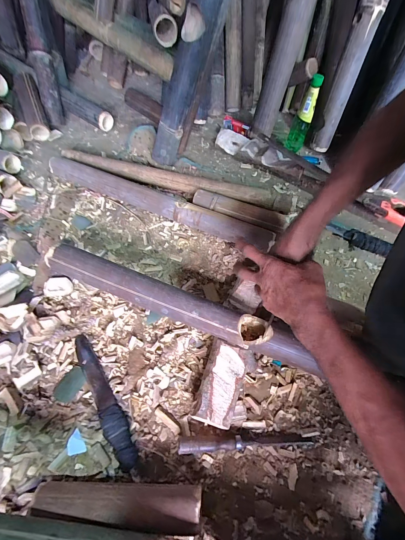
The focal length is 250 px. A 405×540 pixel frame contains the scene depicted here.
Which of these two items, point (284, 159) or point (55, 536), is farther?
point (284, 159)

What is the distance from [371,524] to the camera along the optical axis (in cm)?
39.0

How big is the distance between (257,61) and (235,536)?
4.223 feet

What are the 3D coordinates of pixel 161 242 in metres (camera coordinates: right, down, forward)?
(-0.106, -0.070, 0.652)

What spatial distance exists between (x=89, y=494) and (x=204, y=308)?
0.325 meters

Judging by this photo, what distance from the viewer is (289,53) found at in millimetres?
747

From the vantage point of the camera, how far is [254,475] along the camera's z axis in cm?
41.9

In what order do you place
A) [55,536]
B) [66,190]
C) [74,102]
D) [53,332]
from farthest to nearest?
[74,102], [66,190], [53,332], [55,536]

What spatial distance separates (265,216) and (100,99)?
2.696ft

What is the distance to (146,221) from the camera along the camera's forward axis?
684 mm

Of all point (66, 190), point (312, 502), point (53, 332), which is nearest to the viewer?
point (312, 502)

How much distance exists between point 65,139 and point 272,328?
2.903 feet

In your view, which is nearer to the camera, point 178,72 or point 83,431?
point 83,431

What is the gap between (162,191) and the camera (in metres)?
0.742

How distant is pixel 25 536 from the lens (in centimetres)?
30.3

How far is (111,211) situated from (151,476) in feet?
1.966

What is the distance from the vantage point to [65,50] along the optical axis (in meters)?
0.933

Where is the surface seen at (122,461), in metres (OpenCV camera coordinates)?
(-0.132, 0.318, 0.413)

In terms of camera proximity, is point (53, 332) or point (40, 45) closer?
point (53, 332)

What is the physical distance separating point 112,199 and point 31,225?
216mm

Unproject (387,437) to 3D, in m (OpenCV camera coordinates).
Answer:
(0.172, 0.156, 0.226)

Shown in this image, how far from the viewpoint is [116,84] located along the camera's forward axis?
3.163 feet

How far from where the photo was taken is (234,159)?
0.819 meters
